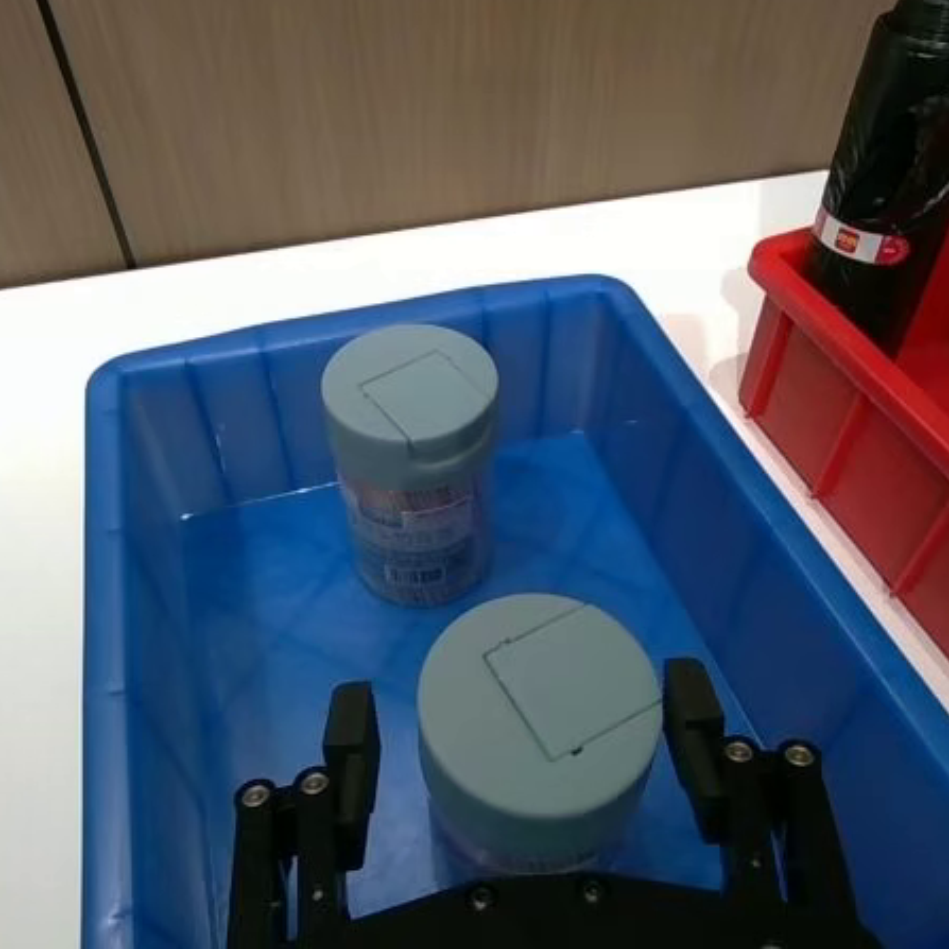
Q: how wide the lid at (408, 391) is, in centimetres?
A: The estimated width of the lid at (408, 391) is 4.4 cm.
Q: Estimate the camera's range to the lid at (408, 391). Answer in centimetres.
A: In this image, the depth of the lid at (408, 391) is roughly 21.7 cm.
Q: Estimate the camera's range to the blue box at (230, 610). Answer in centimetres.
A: The estimated depth of the blue box at (230, 610) from the camera is 25.9 cm.
